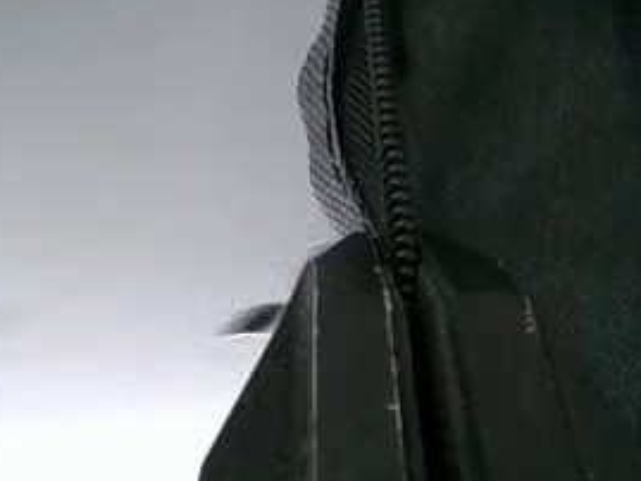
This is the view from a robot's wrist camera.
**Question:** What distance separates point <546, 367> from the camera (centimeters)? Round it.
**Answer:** Maybe 7cm.

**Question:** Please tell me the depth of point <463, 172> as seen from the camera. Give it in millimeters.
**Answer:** Approximately 114mm.

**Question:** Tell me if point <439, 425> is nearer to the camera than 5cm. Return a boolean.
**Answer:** false

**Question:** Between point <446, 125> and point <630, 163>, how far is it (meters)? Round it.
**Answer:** Close to 0.02m.

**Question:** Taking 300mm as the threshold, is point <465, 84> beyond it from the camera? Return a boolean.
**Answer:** false

